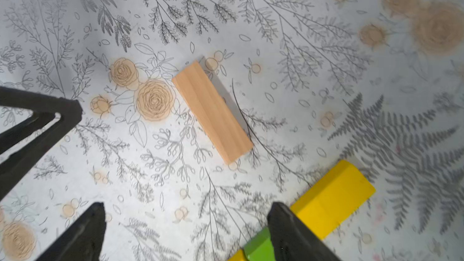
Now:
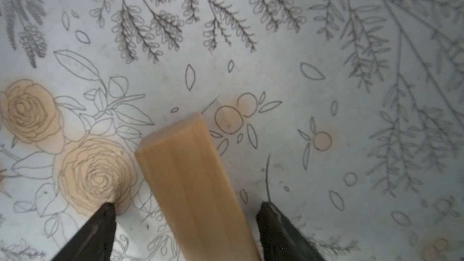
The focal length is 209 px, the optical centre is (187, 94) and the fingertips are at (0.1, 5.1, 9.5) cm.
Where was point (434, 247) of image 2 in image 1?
[326, 117]
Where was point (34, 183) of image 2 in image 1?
[125, 106]
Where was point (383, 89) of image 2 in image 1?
[278, 40]
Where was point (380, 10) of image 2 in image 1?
[268, 8]
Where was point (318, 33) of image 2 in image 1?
[244, 21]
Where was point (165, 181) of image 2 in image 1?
[185, 88]
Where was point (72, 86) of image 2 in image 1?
[142, 58]
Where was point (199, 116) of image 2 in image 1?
[197, 63]
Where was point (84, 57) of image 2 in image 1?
[146, 45]
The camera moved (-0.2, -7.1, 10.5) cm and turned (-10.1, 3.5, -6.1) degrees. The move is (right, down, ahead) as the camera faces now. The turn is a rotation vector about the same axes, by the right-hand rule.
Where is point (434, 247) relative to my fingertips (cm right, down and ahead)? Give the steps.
In image 1: (326, 117)
Lens distortion: small
Without the rotation = (326, 117) rotated by (10.1, -3.5, 6.1) degrees = (306, 93)
Disparity in y = 93 - 247 = -154 px
Pixels from centre = 93 - 94 = -1 px
Depth = (focal length × move down - pixels from centre × move ahead) / disparity = (209 × (-7.1) - (-1) × 10.5) / (-154) = (-1483.9 - (-10.5)) / (-154) = -1473.4 / (-154) = 9.6 cm
Right of the camera ≈ 11.4 cm
Down from the camera ≈ 6.5 cm
From the fingertips = (right, down, depth) - fingertips = (11.4, 6.5, 9.6) - (0.1, 5.1, 9.5) = (11.3, 1.4, 0.1) cm
Between the fingers? no
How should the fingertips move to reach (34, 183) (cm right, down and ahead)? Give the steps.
In image 1: (125, 106)
Lens distortion: small
Without the rotation = (125, 106) rotated by (10.1, -3.5, 6.1) degrees = (111, 61)
Disparity in y = 61 - 183 = -122 px
Pixels from centre = 61 - 94 = -33 px
Depth = (focal length × move down - pixels from centre × move ahead) / disparity = (209 × (-7.1) - (-33) × 10.5) / (-122) = (-1483.9 - (-346.5)) / (-122) = -1137.4 / (-122) = 9.3 cm
Right of the camera ≈ -6.8 cm
Down from the camera ≈ 3.7 cm
From the fingertips = (right, down, depth) - fingertips = (-6.8, 3.7, 9.3) - (0.1, 5.1, 9.5) = (-6.9, -1.4, -0.2) cm
Between the fingers? no
